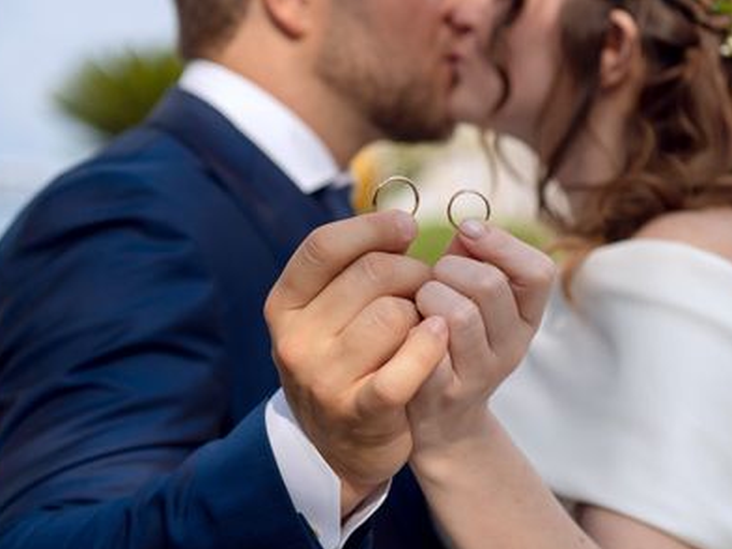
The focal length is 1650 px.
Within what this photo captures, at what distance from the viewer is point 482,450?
1.76m

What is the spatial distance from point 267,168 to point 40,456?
87 centimetres

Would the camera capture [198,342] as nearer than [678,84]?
Yes

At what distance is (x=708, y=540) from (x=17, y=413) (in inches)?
37.3

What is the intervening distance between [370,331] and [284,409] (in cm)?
23

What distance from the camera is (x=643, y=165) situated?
8.90 ft

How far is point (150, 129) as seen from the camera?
2.77 m

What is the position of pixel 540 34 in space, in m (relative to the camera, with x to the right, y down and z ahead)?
(0.31, -0.42, 2.89)

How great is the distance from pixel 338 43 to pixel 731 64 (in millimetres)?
755

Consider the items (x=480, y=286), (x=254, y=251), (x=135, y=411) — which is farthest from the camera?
(x=254, y=251)

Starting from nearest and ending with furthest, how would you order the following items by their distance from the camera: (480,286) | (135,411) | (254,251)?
(480,286) < (135,411) < (254,251)

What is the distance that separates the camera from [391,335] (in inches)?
56.7

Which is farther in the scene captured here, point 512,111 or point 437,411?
point 512,111

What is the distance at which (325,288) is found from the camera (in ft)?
4.81

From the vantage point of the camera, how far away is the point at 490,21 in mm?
3041

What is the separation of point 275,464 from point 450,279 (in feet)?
0.94

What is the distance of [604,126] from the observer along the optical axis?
2842 mm

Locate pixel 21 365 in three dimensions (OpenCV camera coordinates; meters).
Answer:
(-0.47, 0.12, 2.23)

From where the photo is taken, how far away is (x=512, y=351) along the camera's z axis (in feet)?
5.14

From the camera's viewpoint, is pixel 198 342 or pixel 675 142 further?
pixel 675 142

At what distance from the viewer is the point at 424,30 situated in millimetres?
3266

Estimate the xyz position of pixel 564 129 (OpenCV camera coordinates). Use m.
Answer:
(0.35, -0.25, 2.87)

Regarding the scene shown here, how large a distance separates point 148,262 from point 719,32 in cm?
107
